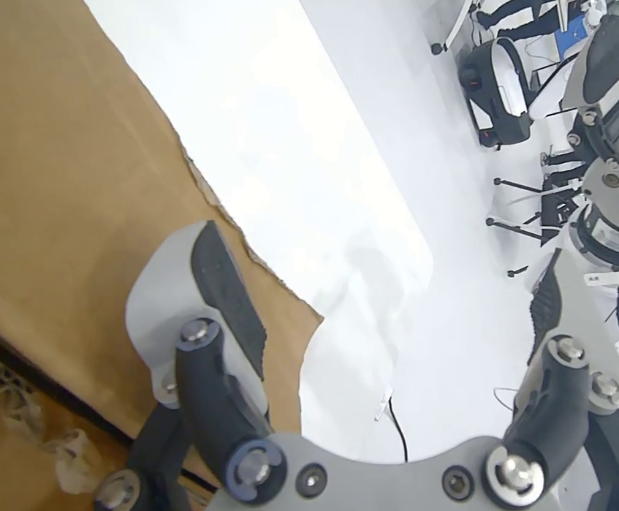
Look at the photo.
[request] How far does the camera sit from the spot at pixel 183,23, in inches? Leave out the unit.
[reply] 10.9
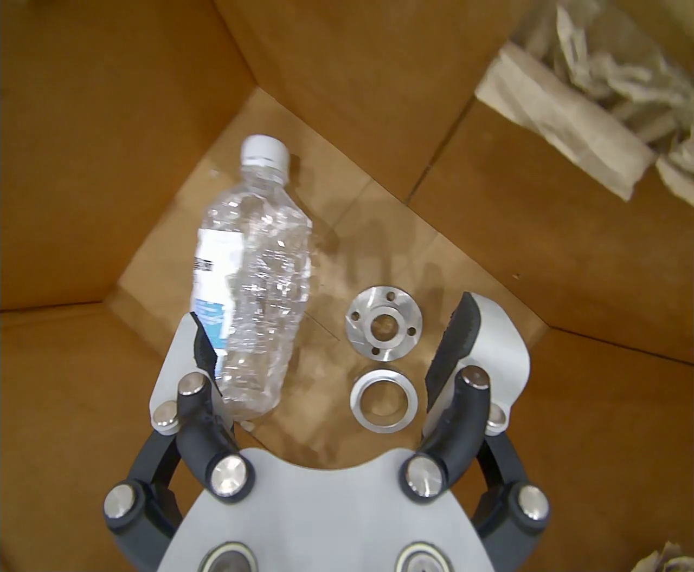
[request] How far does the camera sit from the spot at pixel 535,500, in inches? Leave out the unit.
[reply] 2.6
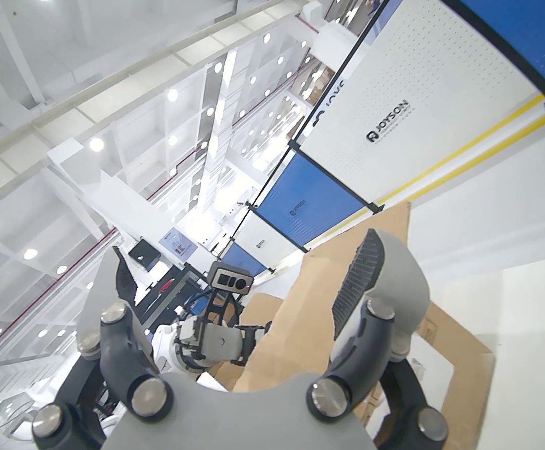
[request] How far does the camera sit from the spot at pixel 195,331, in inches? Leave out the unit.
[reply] 12.1
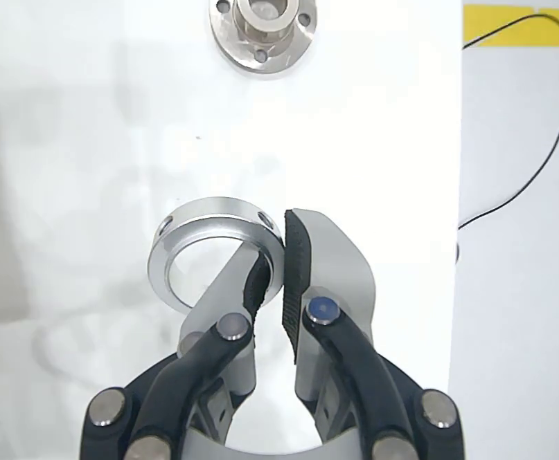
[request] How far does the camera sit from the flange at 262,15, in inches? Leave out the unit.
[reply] 7.1
